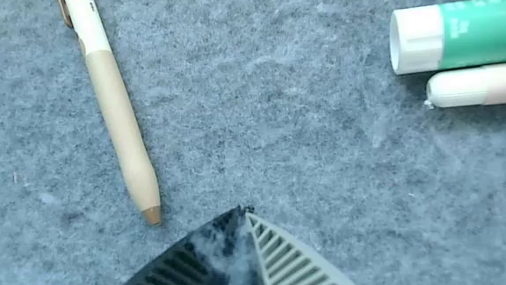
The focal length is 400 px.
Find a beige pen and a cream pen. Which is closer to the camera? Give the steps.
Beige pen: pixel (105, 91), depth ≈ 14.1 cm
Cream pen: pixel (482, 87), depth ≈ 12.0 cm
Comparison: 12.0 < 14.1
Answer: cream pen
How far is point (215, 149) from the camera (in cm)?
13.9
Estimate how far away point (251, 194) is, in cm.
13.5
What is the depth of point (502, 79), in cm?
11.9
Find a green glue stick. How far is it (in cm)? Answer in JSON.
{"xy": [460, 32], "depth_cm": 11.9}
